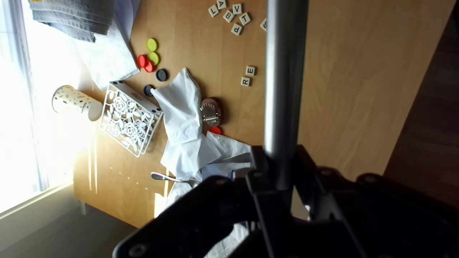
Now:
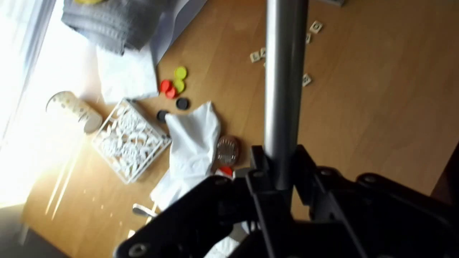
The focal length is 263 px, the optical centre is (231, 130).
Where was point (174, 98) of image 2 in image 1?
[153, 71]
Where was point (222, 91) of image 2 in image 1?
[193, 54]
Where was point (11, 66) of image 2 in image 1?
[10, 76]
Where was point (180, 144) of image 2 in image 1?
[171, 114]
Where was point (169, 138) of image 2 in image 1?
[160, 110]
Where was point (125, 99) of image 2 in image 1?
[112, 83]
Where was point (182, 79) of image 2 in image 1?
[154, 51]
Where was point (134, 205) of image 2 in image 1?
[151, 172]
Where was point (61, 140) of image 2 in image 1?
[79, 128]
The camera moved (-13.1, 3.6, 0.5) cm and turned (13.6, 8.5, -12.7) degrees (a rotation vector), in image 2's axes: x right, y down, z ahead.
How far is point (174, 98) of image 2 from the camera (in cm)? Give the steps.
Same point in image 1: (153, 71)
Lens distortion: small
Without the rotation = (153, 71) rotated by (-13.6, -8.5, 12.7) degrees = (120, 112)
Shift in x = 120 - 174 = -54 px
Pixels from centre = 120 - 231 = -111 px
Depth = (focal length · move right - pixels from centre · move ahead) / shift = (263 · (-13.1) - (-111) · 0.5) / (-54) = (-3445.3 - (-55.5)) / (-54) = -3389.8 / (-54) = 62.8 cm
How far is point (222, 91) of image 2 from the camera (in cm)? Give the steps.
Same point in image 1: (193, 54)
Lens distortion: small
Without the rotation = (193, 54) rotated by (-13.6, -8.5, 12.7) degrees = (166, 106)
Shift in x = 166 - 222 = -56 px
Pixels from centre = 166 - 231 = -65 px
Depth = (focal length · move right - pixels from centre · move ahead) / shift = (263 · (-13.1) - (-65) · 0.5) / (-56) = (-3445.3 - (-32.5)) / (-56) = -3412.8 / (-56) = 60.9 cm
